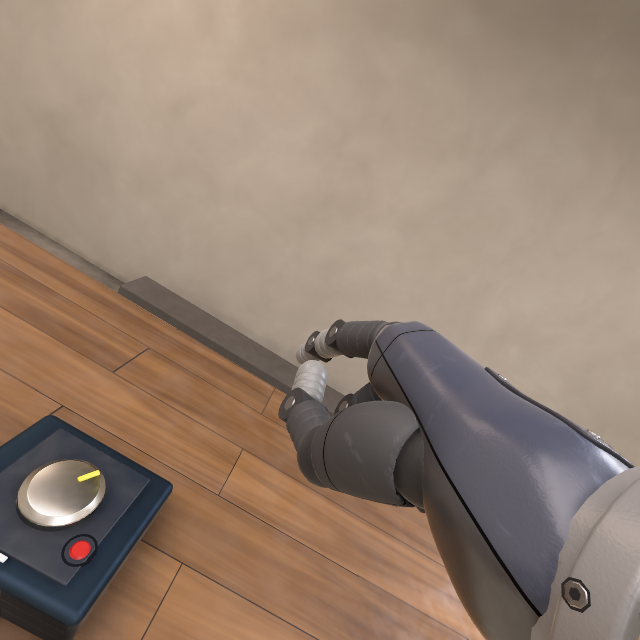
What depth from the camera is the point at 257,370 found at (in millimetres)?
1700

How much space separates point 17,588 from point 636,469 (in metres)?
0.387

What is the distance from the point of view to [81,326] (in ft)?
1.880

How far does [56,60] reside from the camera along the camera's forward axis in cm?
164.9

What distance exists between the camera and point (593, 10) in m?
1.292

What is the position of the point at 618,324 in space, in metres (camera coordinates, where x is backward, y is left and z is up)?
(-1.649, -1.406, -0.021)

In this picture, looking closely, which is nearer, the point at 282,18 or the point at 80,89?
the point at 282,18

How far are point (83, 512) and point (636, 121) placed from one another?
204.7 centimetres

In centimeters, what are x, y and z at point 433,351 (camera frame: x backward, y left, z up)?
(-11.3, -3.7, -1.0)

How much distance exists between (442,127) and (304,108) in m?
0.605

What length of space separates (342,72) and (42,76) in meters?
1.449

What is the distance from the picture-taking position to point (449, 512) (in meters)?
0.073

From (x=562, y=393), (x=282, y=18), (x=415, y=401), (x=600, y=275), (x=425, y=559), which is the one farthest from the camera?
(x=562, y=393)

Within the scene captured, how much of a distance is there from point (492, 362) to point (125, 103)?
2.210 m

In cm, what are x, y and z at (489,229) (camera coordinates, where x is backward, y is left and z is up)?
(-159.9, -77.4, 41.3)

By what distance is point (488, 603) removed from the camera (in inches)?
2.53

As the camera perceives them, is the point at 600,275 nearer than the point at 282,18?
No

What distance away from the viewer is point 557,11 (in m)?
1.309

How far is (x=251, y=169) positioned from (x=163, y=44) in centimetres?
63.5

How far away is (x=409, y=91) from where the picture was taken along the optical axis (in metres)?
1.468

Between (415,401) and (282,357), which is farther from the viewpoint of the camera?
(282,357)

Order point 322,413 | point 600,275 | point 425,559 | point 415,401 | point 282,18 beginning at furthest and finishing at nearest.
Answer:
1. point 600,275
2. point 282,18
3. point 425,559
4. point 322,413
5. point 415,401

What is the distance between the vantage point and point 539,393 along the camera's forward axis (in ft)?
5.992
